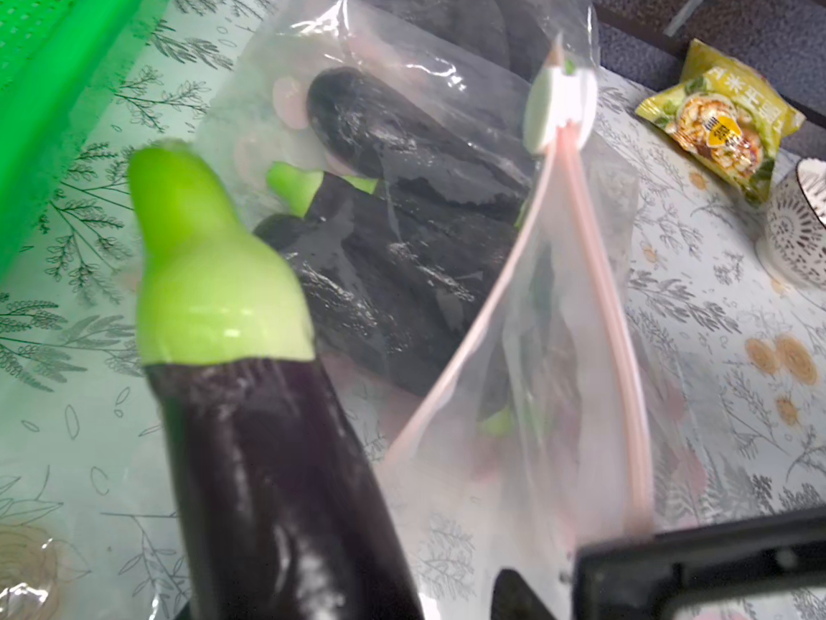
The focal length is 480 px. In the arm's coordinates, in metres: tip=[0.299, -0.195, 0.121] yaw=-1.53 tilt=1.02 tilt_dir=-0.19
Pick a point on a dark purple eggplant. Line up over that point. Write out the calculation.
Dark purple eggplant: at (369, 125)
Spot straight below the gripper: (257, 601)
Gap right in the image ≈ 0.031 m
Gap up in the image ≈ 0.202 m
Image right, in the arm's axes = (cos(yaw), sin(yaw)) = (cos(-1.53), sin(-1.53)) = (0.041, -0.999)
Image up, in the arm's axes = (-sin(yaw), cos(yaw)) = (0.999, 0.041)
Move = gap right × image right + gap up × image up = 0.031 × (0.041, -0.999) + 0.202 × (0.999, 0.041) = (0.203, -0.023) m
Goal = tip + move = (0.299, -0.195) + (0.203, -0.023) = (0.502, -0.218) m
Length of the move = √(0.203² + (-0.023)²) = 0.204 m
Lined up before the move (within 0.02 m)? 0.204 ≥ 0.02, so no
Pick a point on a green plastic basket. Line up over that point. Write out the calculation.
Green plastic basket: at (6, 44)
Spot straight below the gripper: (257, 601)
Gap right in the image ≈ -0.151 m
Gap up in the image ≈ 0.233 m
Image right, in the arm's axes = (cos(yaw), sin(yaw)) = (cos(-1.53), sin(-1.53)) = (0.041, -0.999)
Image up, in the arm's axes = (-sin(yaw), cos(yaw)) = (0.999, 0.041)
Move = gap right × image right + gap up × image up = -0.151 × (0.041, -0.999) + 0.233 × (0.999, 0.041) = (0.227, 0.160) m
Goal = tip + move = (0.299, -0.195) + (0.227, 0.160) = (0.526, -0.035) m
Length of the move = √(0.227² + 0.160²) = 0.278 m
Lined up before the move (within 0.02 m)? 0.278 ≥ 0.02, so no
